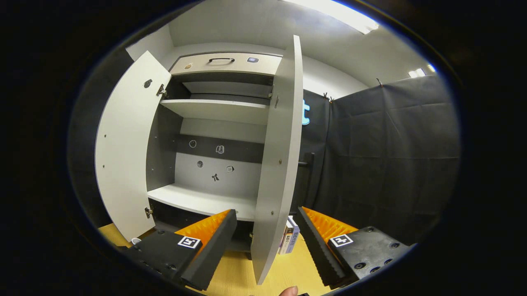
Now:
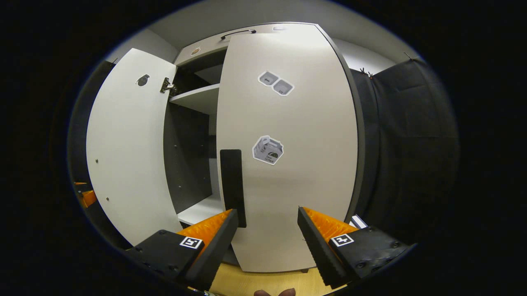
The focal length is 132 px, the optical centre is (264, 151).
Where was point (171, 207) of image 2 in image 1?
[145, 185]
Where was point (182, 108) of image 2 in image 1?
[166, 109]
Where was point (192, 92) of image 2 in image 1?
[178, 101]
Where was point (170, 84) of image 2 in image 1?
[164, 90]
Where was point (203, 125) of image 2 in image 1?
[177, 125]
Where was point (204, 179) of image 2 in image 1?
[169, 168]
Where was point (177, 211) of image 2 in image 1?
[147, 189]
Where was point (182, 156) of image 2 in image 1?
[158, 146]
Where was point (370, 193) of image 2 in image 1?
[312, 201]
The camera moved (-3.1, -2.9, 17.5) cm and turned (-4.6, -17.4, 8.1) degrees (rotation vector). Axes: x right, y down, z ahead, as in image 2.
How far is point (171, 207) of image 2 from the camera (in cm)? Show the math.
In image 1: (145, 185)
Lens distortion: too large to triangulate
Estimated depth ≈ 30.8 cm
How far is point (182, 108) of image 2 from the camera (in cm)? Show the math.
In image 1: (166, 109)
Lens distortion: too large to triangulate
Estimated depth ≈ 38.5 cm
